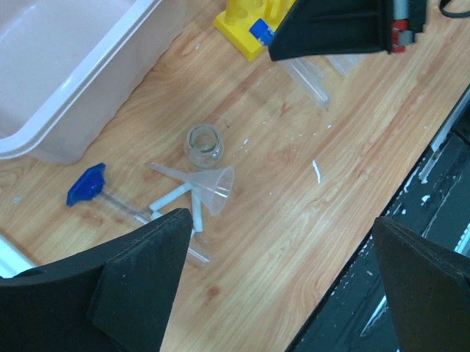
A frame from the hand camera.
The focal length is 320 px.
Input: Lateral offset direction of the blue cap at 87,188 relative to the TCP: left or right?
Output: Looks like left.
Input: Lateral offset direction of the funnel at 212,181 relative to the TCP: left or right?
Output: Looks like left.
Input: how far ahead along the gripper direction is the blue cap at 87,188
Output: 4.9 in more.
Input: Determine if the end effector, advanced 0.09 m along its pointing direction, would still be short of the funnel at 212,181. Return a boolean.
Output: true
